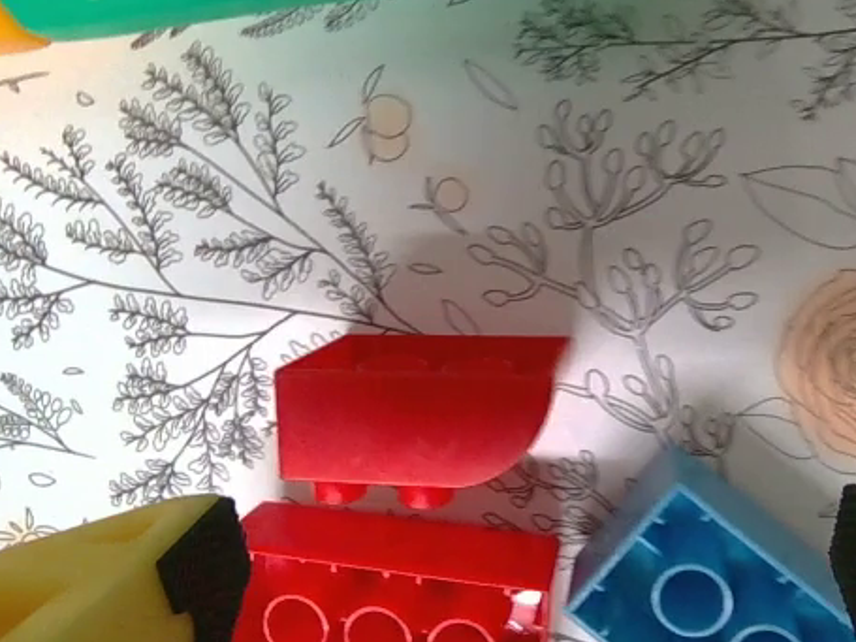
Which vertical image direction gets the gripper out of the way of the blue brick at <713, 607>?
up
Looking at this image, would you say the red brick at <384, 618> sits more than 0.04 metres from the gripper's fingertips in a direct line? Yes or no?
yes
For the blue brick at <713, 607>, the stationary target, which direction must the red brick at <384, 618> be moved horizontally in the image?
right
